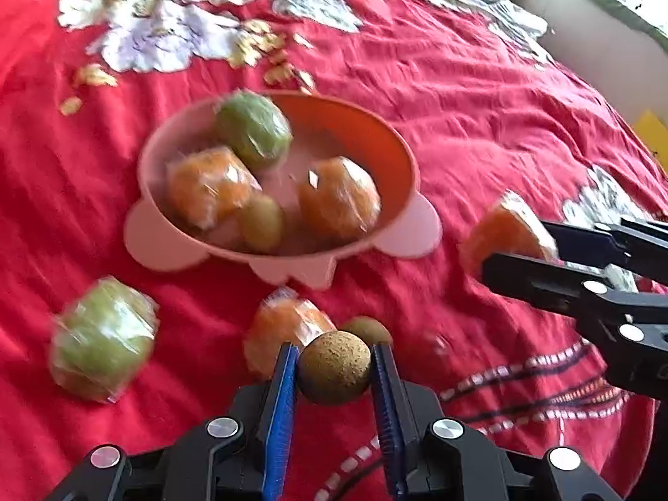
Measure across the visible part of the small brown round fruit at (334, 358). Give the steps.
Actual size ≈ 2.2 cm
Opposite edges: (334, 331), (334, 406)
Size in pixels = 406 - 331 = 75 px
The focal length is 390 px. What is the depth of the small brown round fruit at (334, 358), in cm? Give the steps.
Depth = focal length · actual size / size in pixels = 390 · 2.2 / 75 = 11.4 cm
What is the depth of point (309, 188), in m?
0.18
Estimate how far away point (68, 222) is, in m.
0.17
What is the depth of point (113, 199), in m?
0.18
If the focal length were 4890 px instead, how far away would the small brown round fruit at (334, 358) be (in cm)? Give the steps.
Depth = focal length · actual size / size in pixels = 4890 · 2.2 / 75 = 143.4 cm
